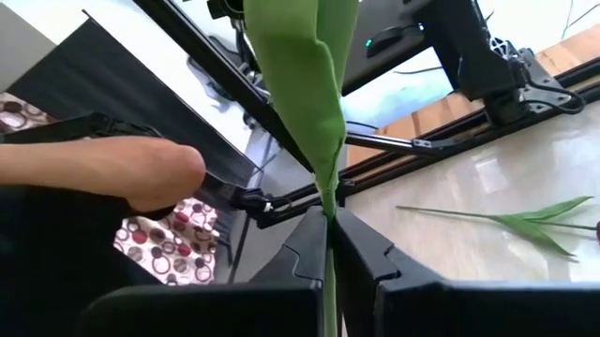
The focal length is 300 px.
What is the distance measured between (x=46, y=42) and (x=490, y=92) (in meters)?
2.81

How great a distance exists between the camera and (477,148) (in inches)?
22.18

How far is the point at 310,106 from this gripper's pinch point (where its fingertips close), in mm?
49

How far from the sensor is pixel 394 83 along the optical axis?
239.1 centimetres

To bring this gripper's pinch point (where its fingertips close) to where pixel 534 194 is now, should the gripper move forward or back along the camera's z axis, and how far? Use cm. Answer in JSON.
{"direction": "forward", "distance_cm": 34.0}

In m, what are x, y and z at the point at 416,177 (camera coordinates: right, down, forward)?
(0.224, 0.017, 0.614)

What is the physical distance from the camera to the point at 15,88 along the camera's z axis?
1.78 m

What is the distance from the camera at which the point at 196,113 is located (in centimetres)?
264.6

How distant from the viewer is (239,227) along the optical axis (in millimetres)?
2641

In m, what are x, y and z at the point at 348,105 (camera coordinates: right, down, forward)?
(0.371, -0.560, 2.678)

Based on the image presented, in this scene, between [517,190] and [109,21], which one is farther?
[109,21]

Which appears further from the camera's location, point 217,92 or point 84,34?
point 217,92

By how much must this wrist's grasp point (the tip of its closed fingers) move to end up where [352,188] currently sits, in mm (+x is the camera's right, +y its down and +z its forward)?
(96, 27, 586)

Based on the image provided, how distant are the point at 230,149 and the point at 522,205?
2.62 metres

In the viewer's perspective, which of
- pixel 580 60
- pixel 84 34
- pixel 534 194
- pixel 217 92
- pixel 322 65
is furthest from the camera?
pixel 217 92

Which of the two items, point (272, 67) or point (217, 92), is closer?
point (272, 67)

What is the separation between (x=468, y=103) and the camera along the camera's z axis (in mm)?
639

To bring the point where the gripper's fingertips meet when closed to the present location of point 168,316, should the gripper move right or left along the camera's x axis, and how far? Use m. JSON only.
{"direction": "left", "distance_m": 0.027}

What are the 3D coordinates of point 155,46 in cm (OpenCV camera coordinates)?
(-152.0, -123.5, 303.1)

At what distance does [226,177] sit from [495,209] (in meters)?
2.48

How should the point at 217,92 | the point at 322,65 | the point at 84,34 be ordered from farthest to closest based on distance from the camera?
the point at 217,92, the point at 84,34, the point at 322,65

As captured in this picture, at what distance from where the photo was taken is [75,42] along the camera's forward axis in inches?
80.90

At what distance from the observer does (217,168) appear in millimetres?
2689

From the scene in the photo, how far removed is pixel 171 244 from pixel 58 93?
1236mm

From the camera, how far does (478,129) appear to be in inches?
22.65

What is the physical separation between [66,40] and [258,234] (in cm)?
190.1

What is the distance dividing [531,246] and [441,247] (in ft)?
0.40
